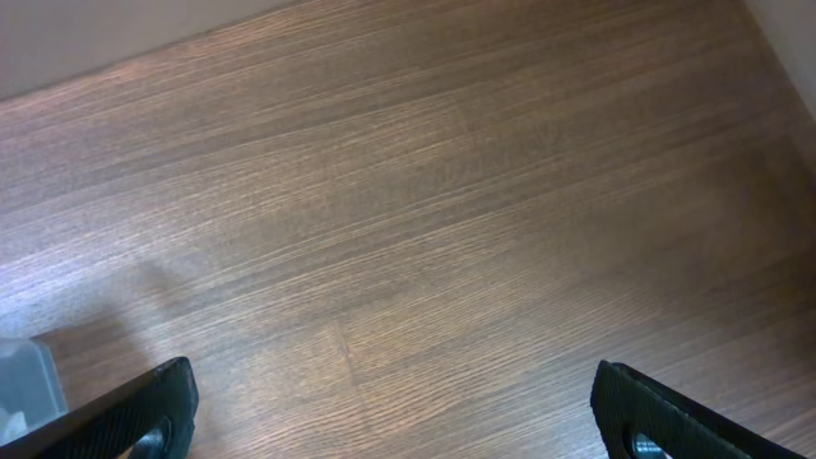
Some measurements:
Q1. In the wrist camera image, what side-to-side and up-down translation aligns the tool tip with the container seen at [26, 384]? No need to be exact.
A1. 0.29 metres left and 0.17 metres down

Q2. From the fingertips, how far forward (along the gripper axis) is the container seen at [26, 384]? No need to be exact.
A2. 0.16 metres

